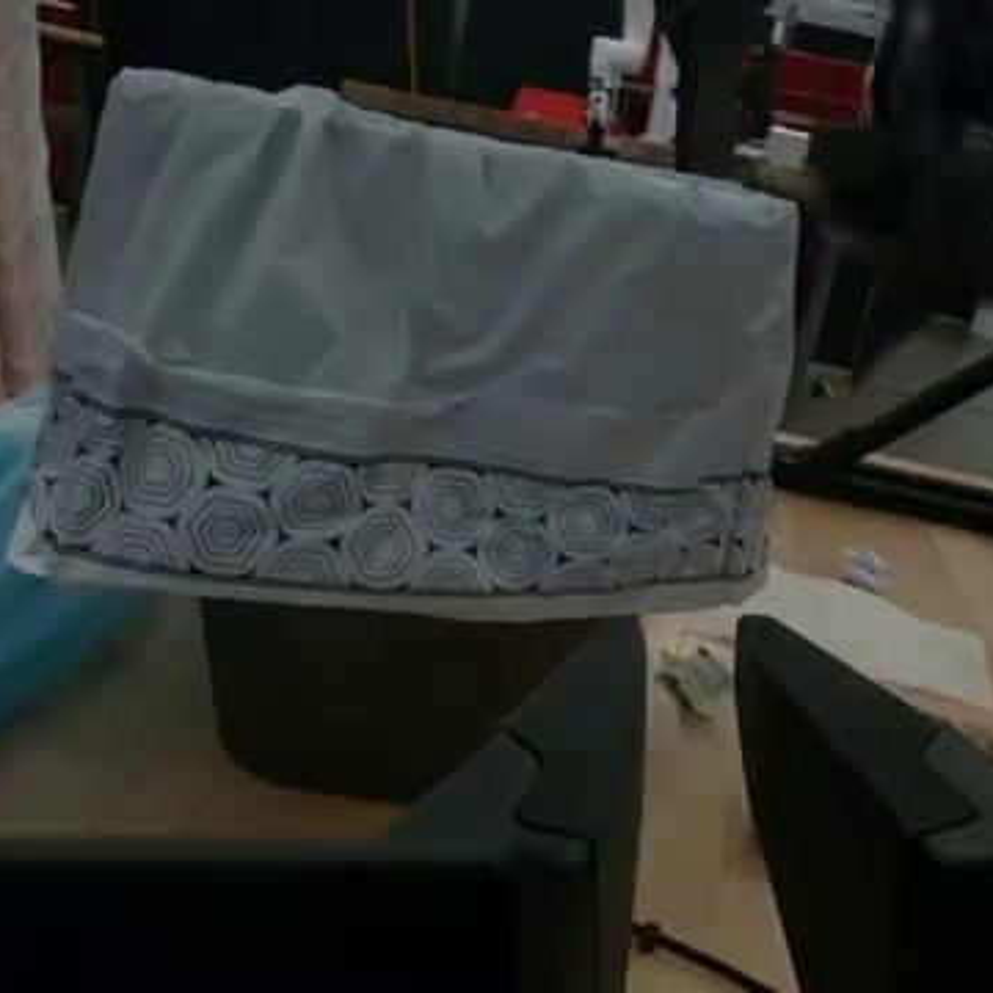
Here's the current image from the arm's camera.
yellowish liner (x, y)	Not in the image
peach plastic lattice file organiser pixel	Not in view
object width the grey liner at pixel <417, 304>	12.5 cm
